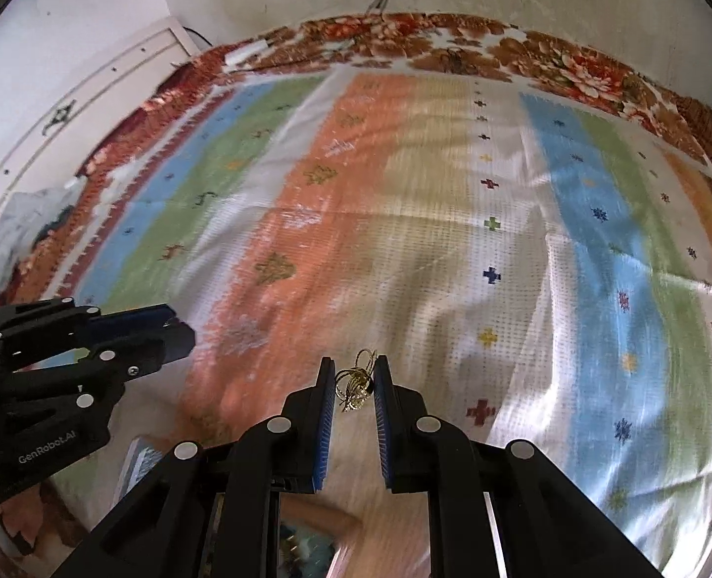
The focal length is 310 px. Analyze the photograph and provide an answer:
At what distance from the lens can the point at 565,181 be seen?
0.290 meters

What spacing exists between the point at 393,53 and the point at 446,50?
131 mm

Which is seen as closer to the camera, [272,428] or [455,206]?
[272,428]

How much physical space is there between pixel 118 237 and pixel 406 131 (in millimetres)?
446

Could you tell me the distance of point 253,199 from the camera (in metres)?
0.335

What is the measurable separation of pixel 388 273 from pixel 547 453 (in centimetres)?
19.2

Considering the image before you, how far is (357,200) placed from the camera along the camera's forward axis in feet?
1.008

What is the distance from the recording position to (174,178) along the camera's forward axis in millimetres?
396

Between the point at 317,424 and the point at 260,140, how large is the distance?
0.445m

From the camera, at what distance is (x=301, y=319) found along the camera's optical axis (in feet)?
0.804

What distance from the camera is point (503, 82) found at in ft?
1.502

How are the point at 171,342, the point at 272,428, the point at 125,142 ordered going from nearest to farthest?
the point at 272,428
the point at 171,342
the point at 125,142

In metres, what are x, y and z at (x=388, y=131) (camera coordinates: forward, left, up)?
(0.375, -0.044, 0.216)

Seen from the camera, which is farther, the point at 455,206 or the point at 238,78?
the point at 238,78

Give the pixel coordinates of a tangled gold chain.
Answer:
[355, 387]

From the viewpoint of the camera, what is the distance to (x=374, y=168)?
332mm

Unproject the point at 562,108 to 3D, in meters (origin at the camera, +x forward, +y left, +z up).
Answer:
(0.401, -0.391, 0.348)

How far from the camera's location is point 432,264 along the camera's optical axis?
252 mm
